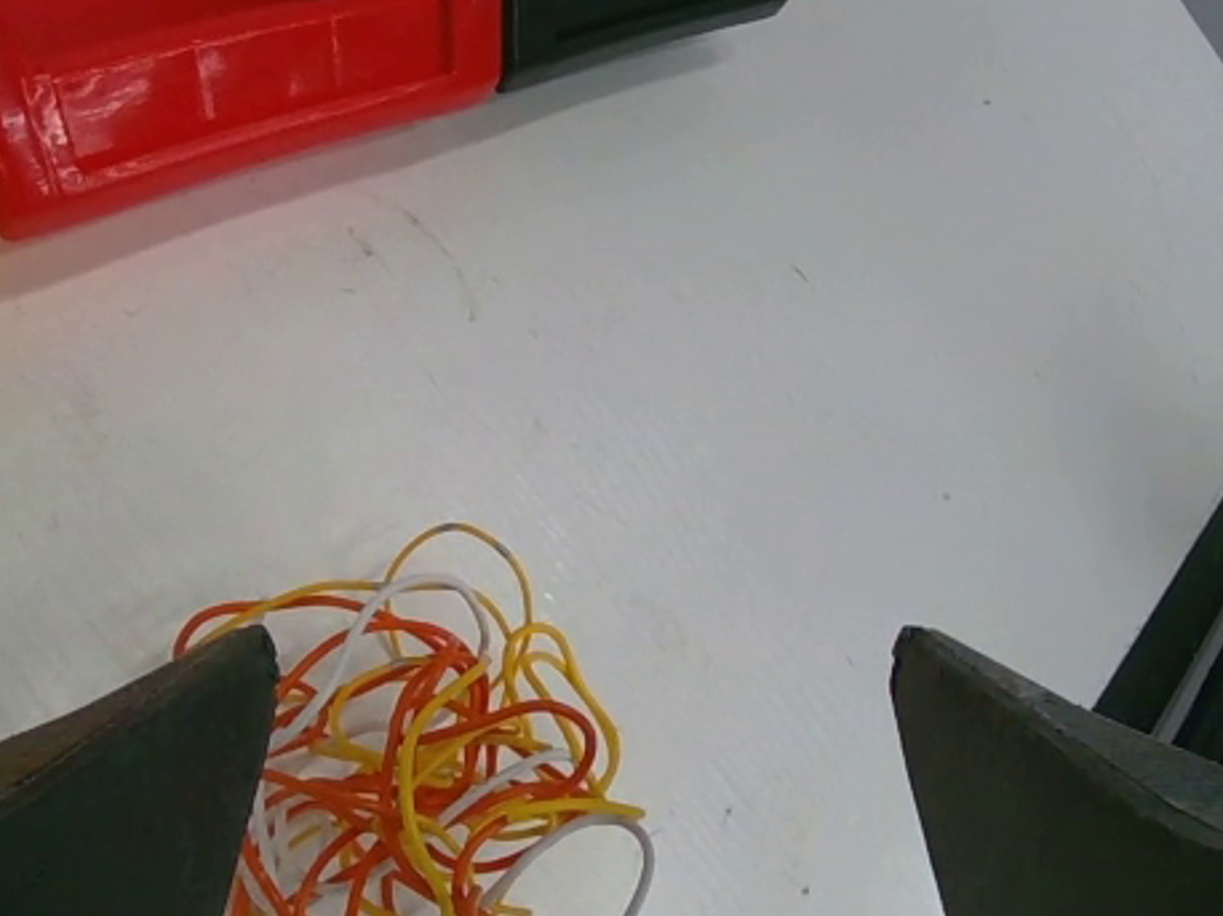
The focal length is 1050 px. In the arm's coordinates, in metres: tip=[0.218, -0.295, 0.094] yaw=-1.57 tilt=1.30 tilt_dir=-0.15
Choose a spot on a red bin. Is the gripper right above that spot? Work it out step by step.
Red bin: pixel (89, 100)
Going straight down, the gripper lands at: (423, 728)
Error right in the picture ≈ -0.078 m
Error up in the picture ≈ 0.099 m
Picture right, in the arm's axes = (cos(yaw), sin(yaw)) = (cos(-1.57), sin(-1.57)) = (0.001, -1.000)
Picture up, in the arm's axes = (-sin(yaw), cos(yaw)) = (1.000, 0.001)
Move = error right × picture right + error up × picture up = -0.078 × (0.001, -1.000) + 0.099 × (1.000, 0.001) = (0.099, 0.078) m
Target = tip + move = (0.218, -0.295) + (0.099, 0.078) = (0.317, -0.217) m
Distance to move = √(0.099² + 0.078²) = 0.126 m
Lined up (within 0.02 m)? 0.126 ≥ 0.02, so no
